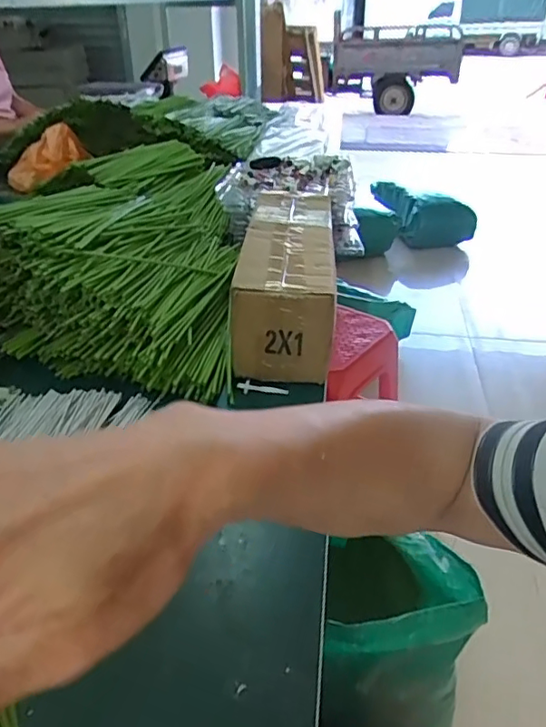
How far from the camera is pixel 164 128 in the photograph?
1307mm

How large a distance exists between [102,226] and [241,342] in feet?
0.895

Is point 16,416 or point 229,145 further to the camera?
point 229,145

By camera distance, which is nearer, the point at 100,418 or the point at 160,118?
the point at 100,418

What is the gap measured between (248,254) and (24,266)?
0.940 feet

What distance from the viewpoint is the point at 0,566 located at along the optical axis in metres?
0.162

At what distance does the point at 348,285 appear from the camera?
78.43 inches

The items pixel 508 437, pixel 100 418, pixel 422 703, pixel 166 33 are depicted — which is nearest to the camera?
pixel 508 437

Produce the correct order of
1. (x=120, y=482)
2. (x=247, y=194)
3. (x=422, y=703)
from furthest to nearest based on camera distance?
1. (x=247, y=194)
2. (x=422, y=703)
3. (x=120, y=482)

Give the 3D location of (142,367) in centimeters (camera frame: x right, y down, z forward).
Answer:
(-15.9, 0.5, 69.0)

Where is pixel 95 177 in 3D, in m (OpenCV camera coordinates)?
(-0.323, -0.340, 1.030)

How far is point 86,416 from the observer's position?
2.134ft

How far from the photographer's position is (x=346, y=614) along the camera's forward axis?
81.5cm

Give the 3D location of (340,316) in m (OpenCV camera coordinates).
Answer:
(0.160, -0.111, 1.338)

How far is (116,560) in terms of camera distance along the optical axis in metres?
0.176

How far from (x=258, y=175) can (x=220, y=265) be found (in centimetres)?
33.1

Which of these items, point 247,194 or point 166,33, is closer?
point 247,194

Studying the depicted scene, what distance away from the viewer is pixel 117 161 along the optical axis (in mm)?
1046

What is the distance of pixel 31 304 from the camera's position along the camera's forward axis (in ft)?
2.416

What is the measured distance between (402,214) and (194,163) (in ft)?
4.772

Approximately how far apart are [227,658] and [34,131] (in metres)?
1.327

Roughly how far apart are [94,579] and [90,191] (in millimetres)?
847

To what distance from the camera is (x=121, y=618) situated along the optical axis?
7.11 inches
